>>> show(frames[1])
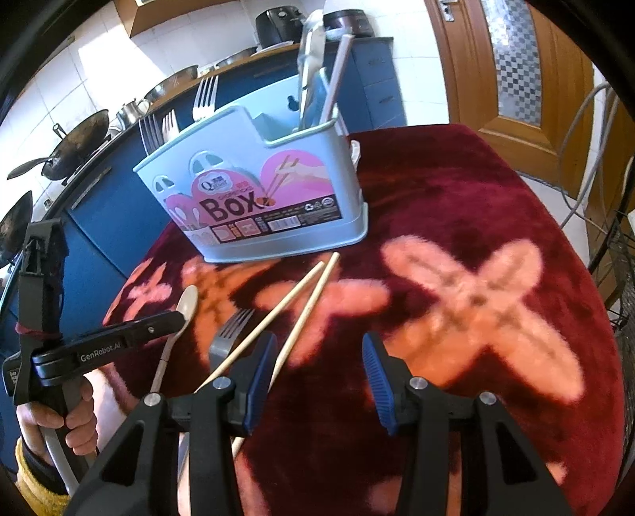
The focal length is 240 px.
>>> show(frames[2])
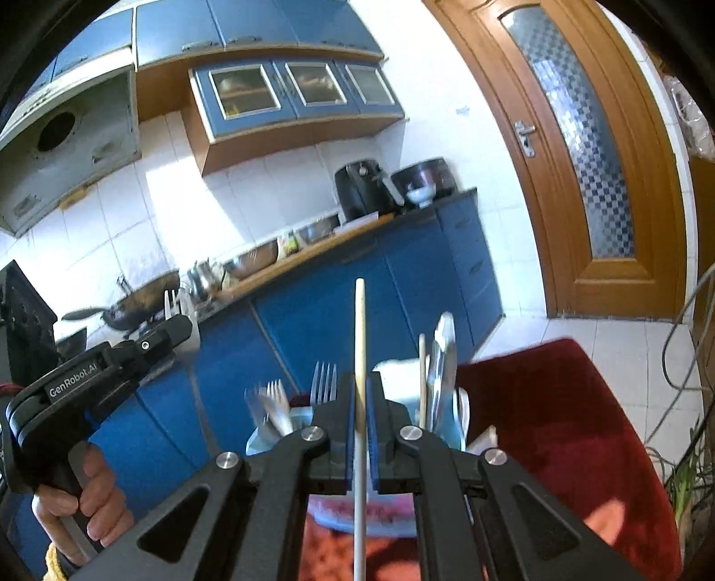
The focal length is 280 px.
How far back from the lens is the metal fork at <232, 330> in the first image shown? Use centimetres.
17.7 centimetres

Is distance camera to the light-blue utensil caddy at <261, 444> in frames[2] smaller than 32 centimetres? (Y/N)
Y

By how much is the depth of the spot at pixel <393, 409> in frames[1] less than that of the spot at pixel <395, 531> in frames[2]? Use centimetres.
12.9 centimetres

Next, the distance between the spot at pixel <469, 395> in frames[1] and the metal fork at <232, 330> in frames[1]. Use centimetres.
16.6 centimetres

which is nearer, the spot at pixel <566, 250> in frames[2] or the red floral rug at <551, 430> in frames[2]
the red floral rug at <551, 430> in frames[2]

